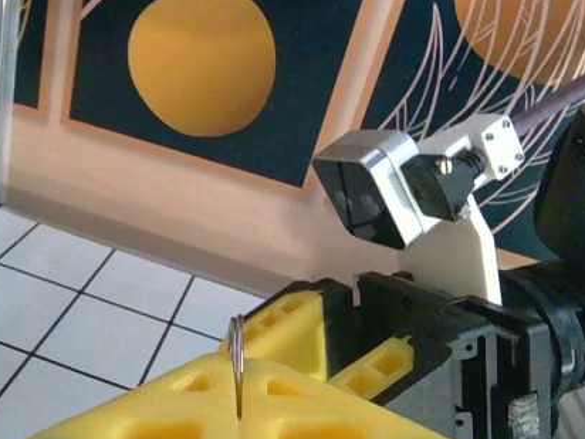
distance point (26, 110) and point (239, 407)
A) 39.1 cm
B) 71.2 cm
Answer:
B) 71.2 cm
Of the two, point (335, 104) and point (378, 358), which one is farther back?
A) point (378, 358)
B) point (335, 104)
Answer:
B) point (335, 104)
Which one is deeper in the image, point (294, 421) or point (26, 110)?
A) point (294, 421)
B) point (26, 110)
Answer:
B) point (26, 110)
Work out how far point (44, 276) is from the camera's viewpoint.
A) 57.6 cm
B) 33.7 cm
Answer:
A) 57.6 cm
